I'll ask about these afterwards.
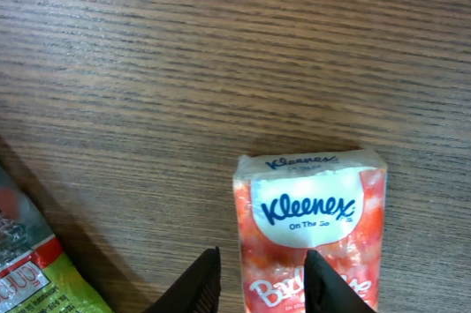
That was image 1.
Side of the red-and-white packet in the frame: right.
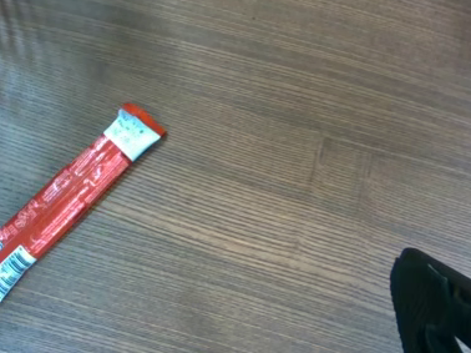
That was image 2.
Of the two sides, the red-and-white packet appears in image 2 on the left.
